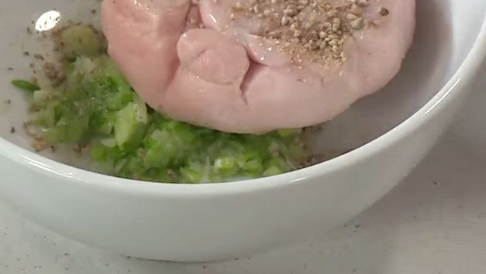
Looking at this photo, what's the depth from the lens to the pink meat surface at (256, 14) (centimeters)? The camera sees the pink meat surface at (256, 14) at a depth of 29.5 cm.
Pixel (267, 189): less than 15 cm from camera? no
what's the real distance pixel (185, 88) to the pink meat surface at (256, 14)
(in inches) Between pixel (185, 88) and the pink meat surface at (256, 14), the distance is 1.0 in.
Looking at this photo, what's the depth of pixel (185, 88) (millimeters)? From the lens, pixel (185, 88) is about 287 mm away.
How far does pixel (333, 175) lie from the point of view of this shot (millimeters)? Relative to the camera, pixel (333, 175) sits at a depth of 252 mm.
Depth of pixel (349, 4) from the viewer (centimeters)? The distance from the camera to pixel (349, 4) is 29.9 cm.
